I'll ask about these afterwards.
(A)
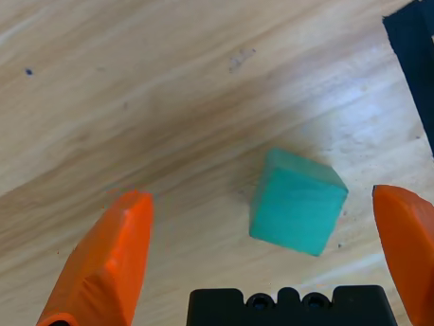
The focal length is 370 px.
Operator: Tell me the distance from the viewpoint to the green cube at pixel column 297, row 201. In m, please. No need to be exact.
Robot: 0.18
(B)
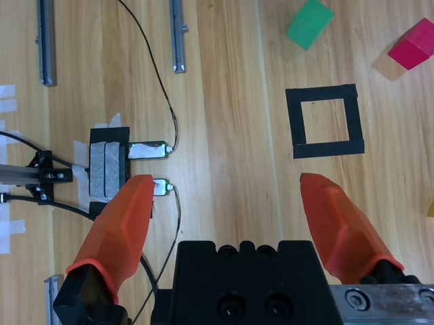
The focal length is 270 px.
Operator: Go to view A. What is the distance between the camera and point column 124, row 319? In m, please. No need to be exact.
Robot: 0.10
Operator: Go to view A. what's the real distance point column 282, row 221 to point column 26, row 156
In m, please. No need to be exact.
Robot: 0.16
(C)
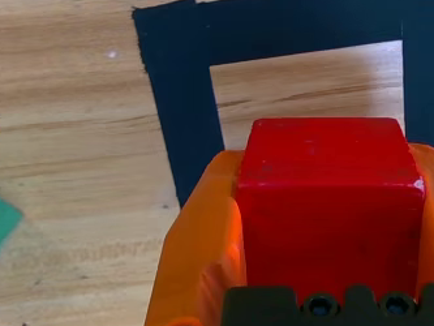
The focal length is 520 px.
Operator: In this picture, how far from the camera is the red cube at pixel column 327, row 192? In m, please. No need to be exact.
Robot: 0.11
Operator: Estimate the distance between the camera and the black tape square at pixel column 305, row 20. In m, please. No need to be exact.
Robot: 0.16
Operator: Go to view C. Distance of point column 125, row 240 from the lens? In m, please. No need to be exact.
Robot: 0.20
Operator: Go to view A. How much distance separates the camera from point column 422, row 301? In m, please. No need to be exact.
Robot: 0.10
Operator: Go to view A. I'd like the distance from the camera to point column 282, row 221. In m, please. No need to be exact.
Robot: 0.19
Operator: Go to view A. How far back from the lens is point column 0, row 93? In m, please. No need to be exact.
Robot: 0.23
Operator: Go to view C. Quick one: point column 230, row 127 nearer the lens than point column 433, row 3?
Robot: No.
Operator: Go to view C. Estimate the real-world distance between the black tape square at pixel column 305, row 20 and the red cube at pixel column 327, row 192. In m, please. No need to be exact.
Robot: 0.07
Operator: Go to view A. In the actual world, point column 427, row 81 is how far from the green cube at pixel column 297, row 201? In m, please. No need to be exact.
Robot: 0.10
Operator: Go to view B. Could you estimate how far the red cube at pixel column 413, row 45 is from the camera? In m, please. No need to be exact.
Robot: 0.35
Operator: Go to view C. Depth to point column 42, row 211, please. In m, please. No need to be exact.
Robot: 0.20
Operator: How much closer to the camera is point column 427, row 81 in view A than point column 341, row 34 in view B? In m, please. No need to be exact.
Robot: 0.19
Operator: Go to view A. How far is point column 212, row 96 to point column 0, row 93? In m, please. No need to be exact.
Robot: 0.13
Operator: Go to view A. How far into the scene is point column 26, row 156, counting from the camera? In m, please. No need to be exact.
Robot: 0.24
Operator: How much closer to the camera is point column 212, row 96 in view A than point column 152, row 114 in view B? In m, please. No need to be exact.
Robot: 0.16
